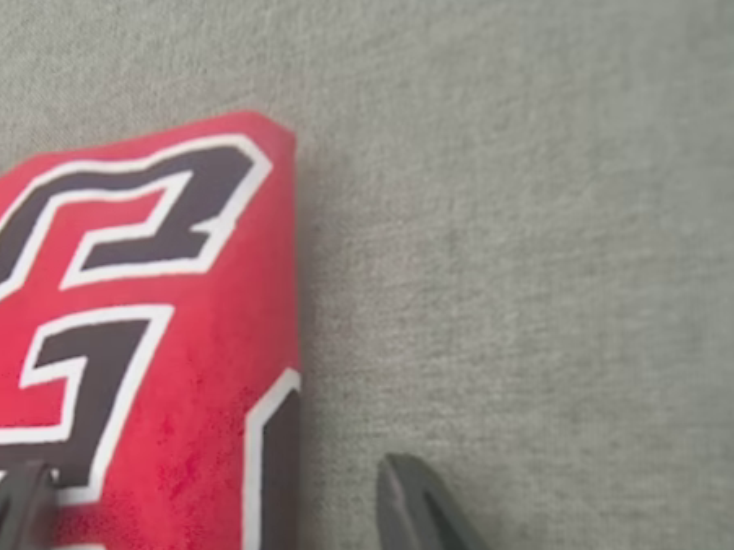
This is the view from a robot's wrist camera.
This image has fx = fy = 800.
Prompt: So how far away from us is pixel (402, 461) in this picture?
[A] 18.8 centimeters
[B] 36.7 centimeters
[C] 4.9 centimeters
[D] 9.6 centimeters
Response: D

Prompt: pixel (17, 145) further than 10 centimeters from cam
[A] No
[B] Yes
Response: B

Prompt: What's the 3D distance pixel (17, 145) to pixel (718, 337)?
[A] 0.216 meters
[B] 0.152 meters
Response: B

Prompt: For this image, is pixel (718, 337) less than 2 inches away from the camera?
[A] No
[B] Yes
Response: A

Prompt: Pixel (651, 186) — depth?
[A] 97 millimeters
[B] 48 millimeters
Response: A

